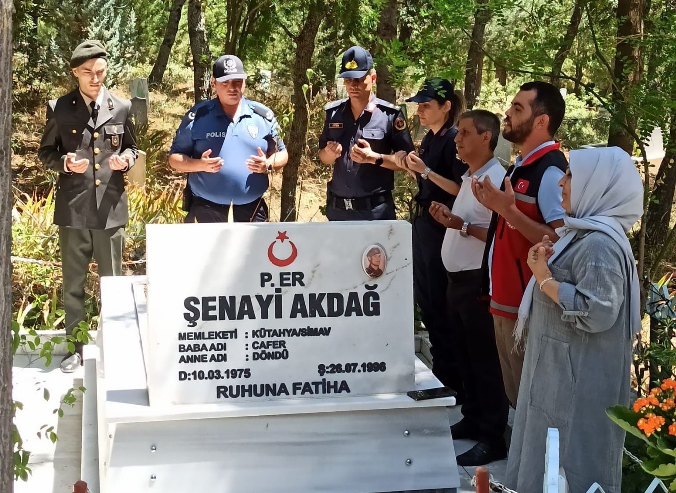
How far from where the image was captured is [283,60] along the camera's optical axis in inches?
647

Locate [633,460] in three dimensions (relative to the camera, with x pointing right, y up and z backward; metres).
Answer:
(1.38, -1.00, -3.62)

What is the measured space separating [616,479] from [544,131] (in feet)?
5.27

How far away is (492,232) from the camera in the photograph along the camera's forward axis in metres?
3.80

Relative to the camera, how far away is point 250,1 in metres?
10.2

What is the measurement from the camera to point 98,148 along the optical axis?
17.1 ft

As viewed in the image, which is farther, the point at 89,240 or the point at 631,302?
the point at 89,240

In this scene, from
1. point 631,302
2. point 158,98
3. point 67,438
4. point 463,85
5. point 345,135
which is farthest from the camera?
point 158,98

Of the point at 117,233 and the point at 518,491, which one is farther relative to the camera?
the point at 117,233

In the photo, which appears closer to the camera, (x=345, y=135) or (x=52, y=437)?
(x=52, y=437)

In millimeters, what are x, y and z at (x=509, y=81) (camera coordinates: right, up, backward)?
(4380, 4218, -19766)

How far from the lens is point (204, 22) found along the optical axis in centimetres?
1132

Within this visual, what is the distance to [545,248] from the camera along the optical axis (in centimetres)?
296

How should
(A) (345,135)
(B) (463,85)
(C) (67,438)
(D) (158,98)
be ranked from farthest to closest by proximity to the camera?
(D) (158,98)
(B) (463,85)
(A) (345,135)
(C) (67,438)

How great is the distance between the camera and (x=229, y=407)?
3195mm

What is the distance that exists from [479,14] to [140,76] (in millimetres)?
16550

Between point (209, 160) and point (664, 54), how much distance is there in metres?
2.80

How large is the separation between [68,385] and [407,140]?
276 cm

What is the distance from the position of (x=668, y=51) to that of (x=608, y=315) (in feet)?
7.27

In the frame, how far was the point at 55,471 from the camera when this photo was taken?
405 centimetres

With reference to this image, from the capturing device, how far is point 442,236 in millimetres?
4598

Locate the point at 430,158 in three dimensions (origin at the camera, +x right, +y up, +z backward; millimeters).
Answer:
(553, 526, -4648)

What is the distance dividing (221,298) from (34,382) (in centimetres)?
258
